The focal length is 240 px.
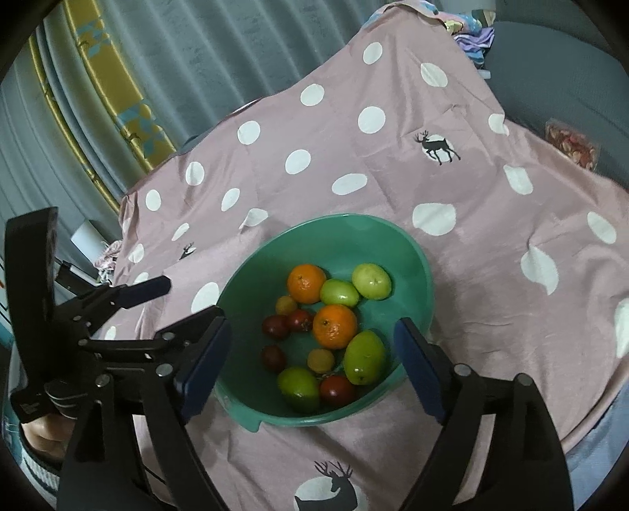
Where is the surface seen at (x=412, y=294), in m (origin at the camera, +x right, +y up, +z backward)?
(0.092, -0.036, -0.216)

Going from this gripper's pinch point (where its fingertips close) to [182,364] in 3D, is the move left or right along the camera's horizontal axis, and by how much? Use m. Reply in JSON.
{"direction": "left", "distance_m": 0.050}

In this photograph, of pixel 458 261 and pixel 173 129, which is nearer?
pixel 458 261

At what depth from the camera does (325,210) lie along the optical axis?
396 millimetres

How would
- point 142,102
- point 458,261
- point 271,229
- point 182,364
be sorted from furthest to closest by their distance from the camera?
point 142,102, point 271,229, point 458,261, point 182,364

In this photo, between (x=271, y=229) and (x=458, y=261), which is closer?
(x=458, y=261)

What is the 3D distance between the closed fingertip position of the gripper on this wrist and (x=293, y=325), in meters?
0.127

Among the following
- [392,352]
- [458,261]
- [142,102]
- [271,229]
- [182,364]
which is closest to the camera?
[182,364]

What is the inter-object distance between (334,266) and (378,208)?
0.126m

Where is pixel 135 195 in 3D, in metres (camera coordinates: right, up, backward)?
(-0.615, 0.208, -0.635)

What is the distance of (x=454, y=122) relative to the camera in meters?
0.374

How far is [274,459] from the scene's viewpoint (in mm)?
162

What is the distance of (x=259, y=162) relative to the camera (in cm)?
57.9

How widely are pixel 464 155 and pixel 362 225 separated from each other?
30.5 cm

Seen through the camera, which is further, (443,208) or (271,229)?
(271,229)

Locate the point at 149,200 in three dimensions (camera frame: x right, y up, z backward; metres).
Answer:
(-0.548, 0.184, -0.640)

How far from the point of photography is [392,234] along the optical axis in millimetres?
210

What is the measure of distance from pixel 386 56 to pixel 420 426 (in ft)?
2.132

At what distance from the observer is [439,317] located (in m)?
0.205

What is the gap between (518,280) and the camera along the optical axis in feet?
0.622

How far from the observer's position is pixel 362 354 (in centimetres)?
18.2

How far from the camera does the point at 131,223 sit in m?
0.637

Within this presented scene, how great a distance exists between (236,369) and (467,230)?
30.2 centimetres

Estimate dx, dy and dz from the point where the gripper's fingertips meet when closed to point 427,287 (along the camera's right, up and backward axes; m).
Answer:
(0.074, 0.016, -0.021)

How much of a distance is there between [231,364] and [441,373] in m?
0.191

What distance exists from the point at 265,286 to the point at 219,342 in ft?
0.598

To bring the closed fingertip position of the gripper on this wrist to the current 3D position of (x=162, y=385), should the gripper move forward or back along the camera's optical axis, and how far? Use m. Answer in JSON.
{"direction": "back", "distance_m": 0.070}
